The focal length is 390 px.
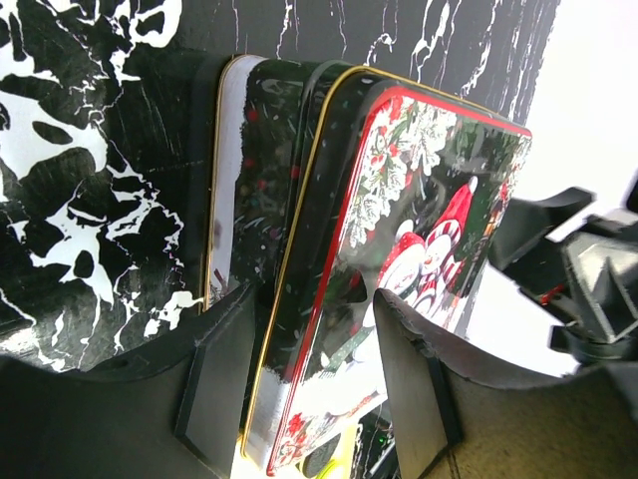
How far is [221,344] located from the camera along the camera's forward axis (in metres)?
0.10

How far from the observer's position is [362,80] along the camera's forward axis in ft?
0.36

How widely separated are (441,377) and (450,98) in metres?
0.10

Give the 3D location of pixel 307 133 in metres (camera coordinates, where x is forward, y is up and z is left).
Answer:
(0.116, 0.033, 0.004)

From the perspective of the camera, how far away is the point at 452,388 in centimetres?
6.6

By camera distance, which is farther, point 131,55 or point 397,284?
point 397,284

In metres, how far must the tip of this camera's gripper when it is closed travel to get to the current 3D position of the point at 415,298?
0.07

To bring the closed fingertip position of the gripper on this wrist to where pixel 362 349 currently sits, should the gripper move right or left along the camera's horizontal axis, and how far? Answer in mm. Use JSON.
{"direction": "right", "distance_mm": 20}

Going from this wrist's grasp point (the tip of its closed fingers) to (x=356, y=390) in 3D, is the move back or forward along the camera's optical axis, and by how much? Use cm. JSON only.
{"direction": "forward", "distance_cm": 3.8}

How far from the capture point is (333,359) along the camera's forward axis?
156 millimetres

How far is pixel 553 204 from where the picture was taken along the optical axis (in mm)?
317

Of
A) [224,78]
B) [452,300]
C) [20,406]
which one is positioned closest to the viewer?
[20,406]

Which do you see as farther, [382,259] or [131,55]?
[382,259]

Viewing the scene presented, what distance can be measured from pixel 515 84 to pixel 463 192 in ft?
1.19

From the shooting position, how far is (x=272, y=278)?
0.14 metres

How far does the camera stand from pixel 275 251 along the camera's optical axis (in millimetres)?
133

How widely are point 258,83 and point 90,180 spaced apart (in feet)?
0.20

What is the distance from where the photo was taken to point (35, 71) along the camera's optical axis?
0.10 meters

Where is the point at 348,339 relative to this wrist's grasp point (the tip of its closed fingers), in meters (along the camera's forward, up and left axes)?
(0.009, -0.020, -0.013)

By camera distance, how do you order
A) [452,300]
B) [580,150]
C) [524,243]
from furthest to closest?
1. [580,150]
2. [524,243]
3. [452,300]

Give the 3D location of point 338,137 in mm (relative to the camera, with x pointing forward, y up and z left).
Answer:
(111, 30, -5)

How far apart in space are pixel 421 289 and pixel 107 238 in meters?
0.14

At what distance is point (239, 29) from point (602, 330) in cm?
26.4

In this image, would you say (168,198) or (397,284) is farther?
(397,284)

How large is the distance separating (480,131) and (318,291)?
10.1 cm

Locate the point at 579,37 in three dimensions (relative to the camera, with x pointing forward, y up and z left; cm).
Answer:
(53.0, 28.3, -35.7)

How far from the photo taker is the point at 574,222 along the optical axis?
1.060 ft
